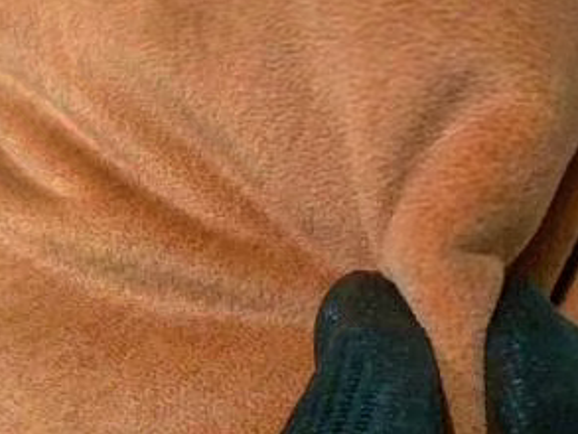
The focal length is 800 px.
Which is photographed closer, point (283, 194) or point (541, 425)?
point (541, 425)

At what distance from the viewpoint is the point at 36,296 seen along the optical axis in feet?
0.409

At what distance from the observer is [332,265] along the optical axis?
3.93 inches

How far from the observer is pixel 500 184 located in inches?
3.16

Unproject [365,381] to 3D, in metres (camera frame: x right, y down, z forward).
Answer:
(0.007, 0.015, 0.071)

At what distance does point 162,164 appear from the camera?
111 mm

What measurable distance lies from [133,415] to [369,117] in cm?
5.5

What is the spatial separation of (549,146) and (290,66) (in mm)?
30

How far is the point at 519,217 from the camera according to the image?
8.4 cm

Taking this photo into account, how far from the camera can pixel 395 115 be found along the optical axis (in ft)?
0.277

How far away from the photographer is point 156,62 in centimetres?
10.4

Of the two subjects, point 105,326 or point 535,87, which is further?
point 105,326

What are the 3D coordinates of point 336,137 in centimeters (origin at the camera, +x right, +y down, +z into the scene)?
(0.5, -0.9, 9.0)

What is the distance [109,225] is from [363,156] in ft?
0.150

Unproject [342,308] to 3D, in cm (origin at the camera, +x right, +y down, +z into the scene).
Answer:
(0.6, 1.0, 8.6)

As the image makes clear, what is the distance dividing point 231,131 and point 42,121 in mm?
40

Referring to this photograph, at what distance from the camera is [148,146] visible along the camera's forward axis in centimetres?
11.1

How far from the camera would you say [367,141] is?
0.087 meters

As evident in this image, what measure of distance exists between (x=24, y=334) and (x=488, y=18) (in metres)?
0.082

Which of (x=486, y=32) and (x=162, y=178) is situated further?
(x=162, y=178)

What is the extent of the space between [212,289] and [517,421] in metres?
0.056
